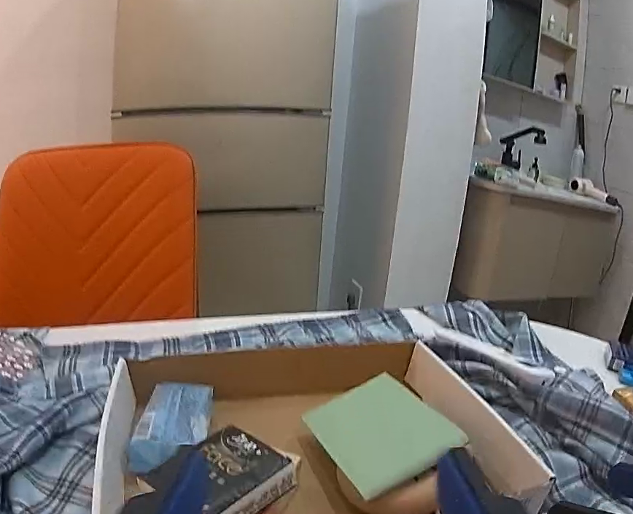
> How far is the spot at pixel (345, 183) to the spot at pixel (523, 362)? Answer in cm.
134.3
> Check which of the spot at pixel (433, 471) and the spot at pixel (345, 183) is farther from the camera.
spot at pixel (345, 183)
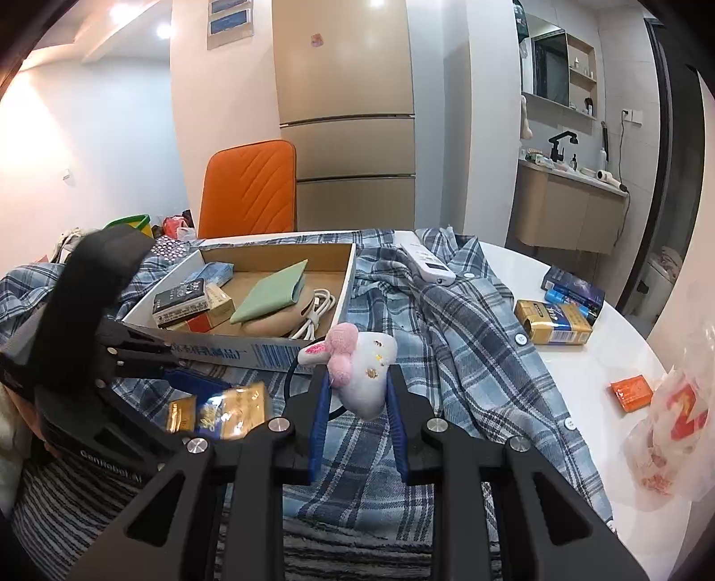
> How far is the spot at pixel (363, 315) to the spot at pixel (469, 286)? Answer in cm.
12.0
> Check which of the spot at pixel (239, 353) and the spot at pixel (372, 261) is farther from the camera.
spot at pixel (372, 261)
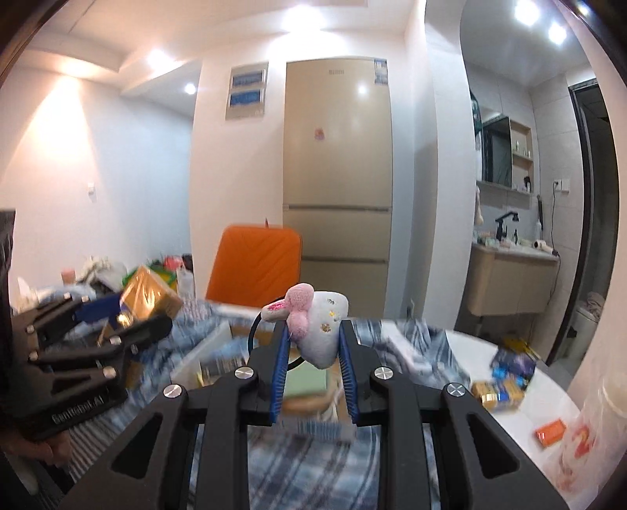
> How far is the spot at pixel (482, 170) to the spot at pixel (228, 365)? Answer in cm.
199.1
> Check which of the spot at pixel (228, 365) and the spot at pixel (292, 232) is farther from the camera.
spot at pixel (292, 232)
